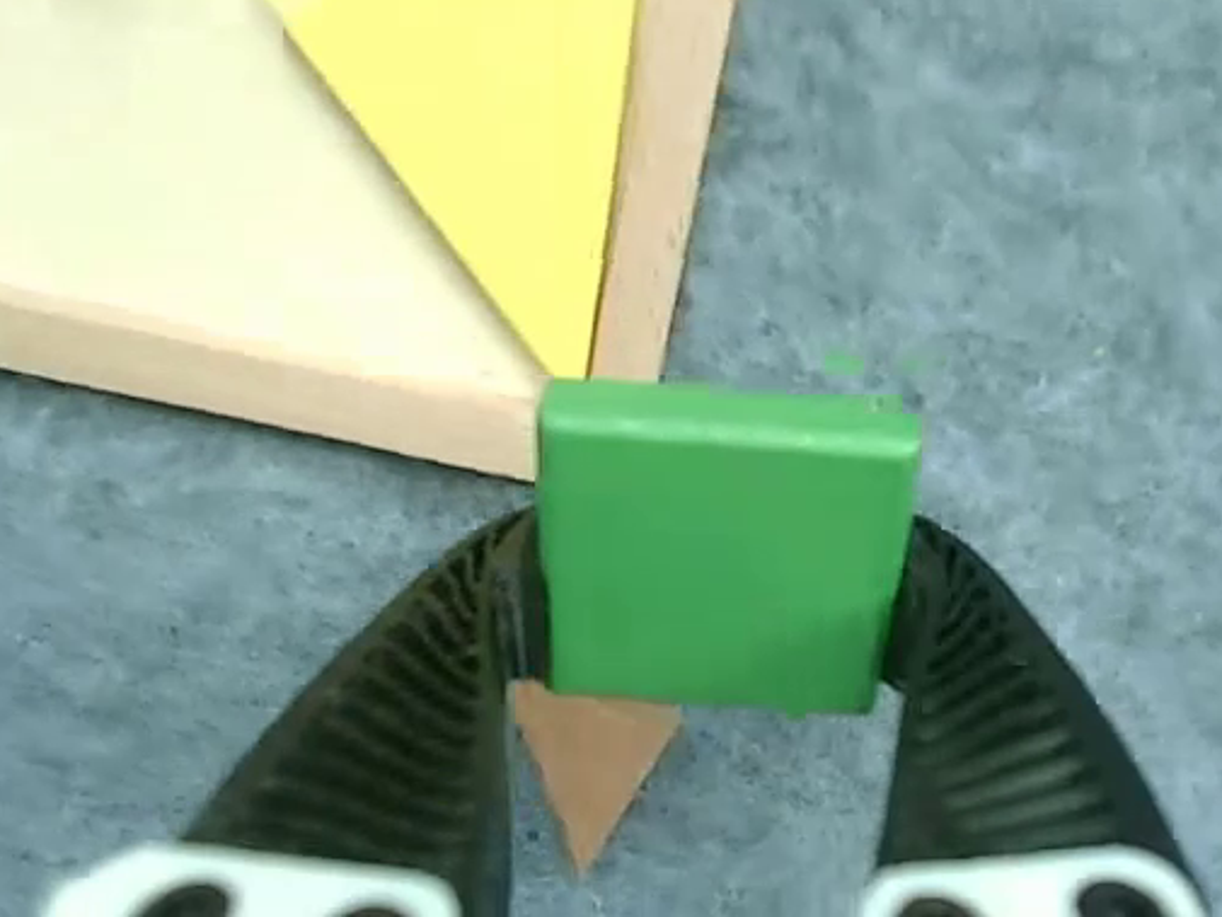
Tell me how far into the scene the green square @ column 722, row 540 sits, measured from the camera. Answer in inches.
4.3in

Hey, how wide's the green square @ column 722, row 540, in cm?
3.7cm

